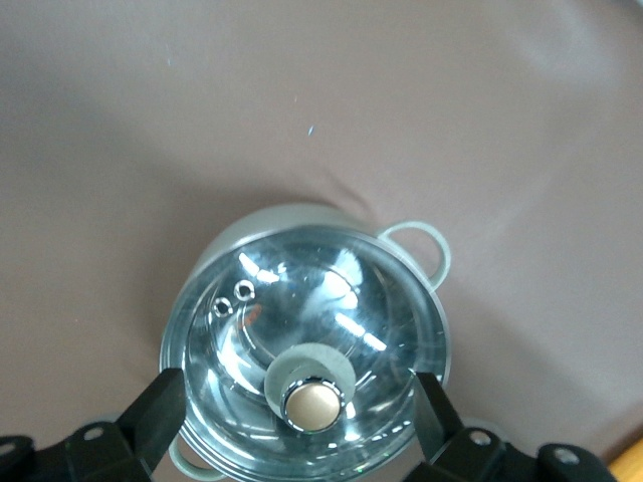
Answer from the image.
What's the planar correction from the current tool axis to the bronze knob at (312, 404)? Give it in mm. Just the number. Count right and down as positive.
2, 55
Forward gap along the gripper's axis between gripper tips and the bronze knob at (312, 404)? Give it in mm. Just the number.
96
